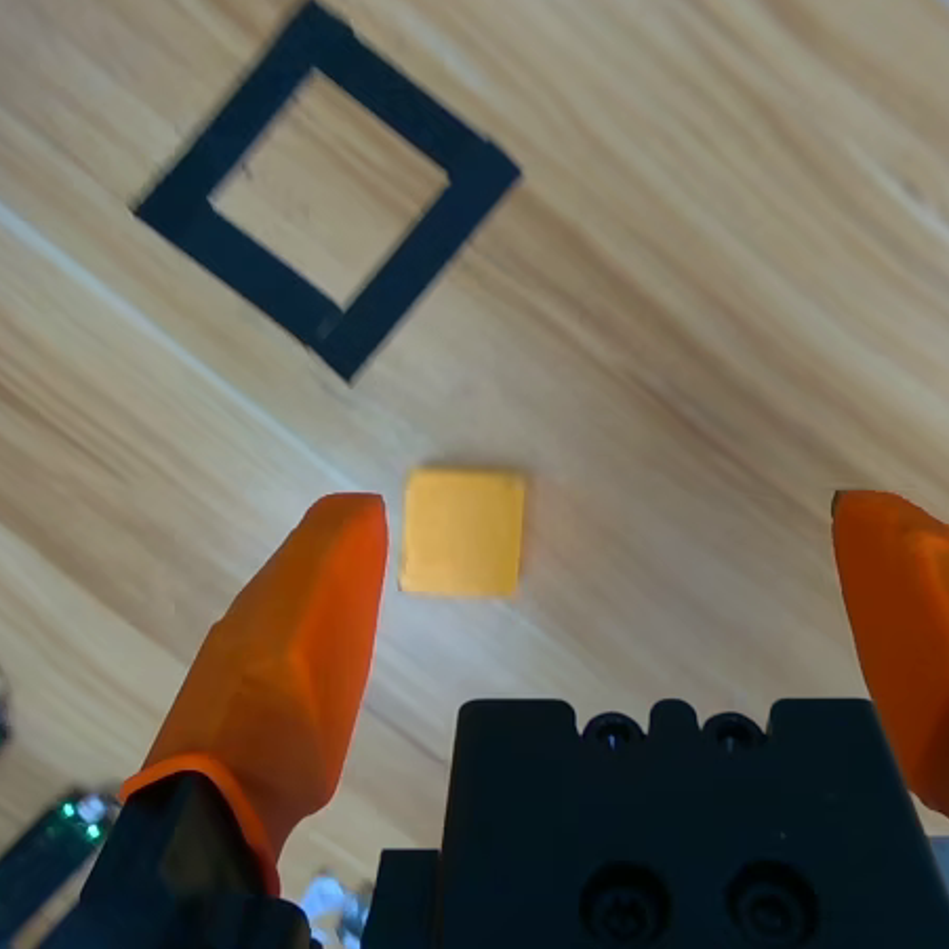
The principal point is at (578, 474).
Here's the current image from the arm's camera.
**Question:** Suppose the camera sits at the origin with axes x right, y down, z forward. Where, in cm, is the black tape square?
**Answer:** -9.7, -15.9, 30.0

